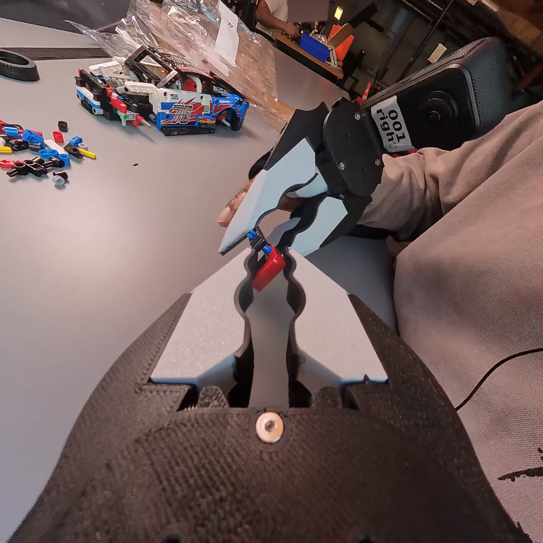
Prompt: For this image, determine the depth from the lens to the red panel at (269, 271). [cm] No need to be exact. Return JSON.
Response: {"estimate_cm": 13}

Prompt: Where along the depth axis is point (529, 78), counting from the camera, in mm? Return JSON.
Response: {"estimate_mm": 4302}

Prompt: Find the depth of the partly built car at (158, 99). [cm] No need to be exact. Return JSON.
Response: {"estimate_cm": 30}

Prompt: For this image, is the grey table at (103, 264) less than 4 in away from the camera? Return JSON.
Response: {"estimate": false}

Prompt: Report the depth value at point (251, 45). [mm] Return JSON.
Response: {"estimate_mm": 489}

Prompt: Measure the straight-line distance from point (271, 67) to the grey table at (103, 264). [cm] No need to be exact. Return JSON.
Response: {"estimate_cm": 59}

